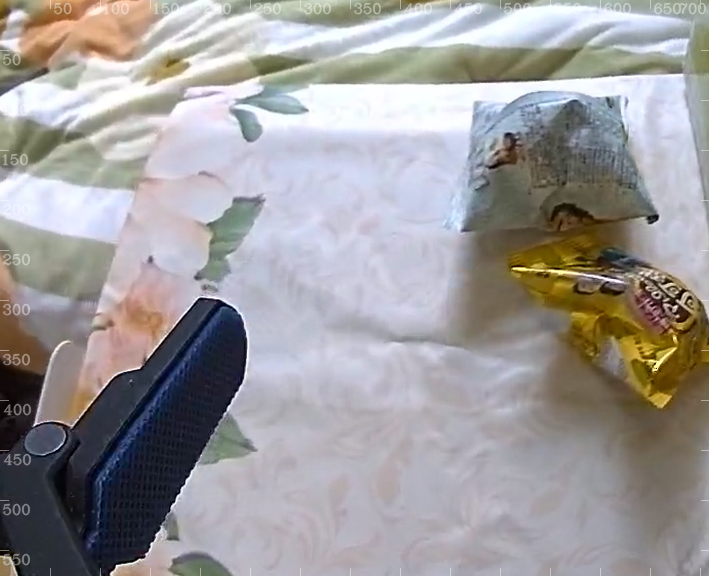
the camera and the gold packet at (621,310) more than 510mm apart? No.
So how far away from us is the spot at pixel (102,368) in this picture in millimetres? 391mm.
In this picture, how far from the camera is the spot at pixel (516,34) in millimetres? 670mm.
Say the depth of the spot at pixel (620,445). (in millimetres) 310mm.
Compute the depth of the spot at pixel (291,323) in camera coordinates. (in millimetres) 383mm.
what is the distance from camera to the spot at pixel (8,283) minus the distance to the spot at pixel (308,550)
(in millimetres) 394mm.
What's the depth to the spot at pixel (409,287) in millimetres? 379mm.
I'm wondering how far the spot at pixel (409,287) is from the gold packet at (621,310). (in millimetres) 130mm.
